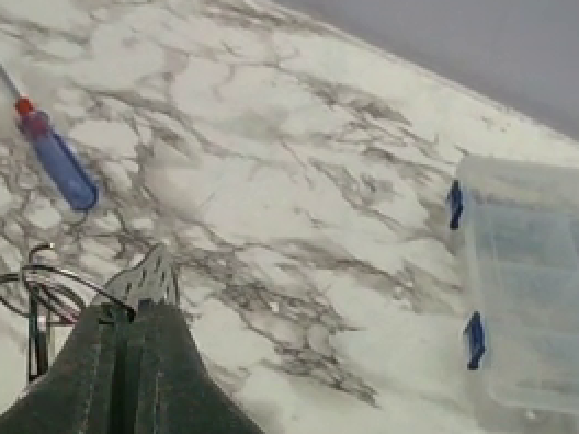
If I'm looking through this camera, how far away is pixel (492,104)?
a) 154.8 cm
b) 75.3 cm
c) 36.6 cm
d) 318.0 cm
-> b
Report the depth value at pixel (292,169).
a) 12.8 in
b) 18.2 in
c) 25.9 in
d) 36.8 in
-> c
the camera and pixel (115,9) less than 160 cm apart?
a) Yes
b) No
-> a
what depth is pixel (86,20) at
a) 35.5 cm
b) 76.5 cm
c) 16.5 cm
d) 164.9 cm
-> b
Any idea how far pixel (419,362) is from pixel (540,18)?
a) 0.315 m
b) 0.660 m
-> a
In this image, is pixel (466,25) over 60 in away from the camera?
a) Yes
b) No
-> b
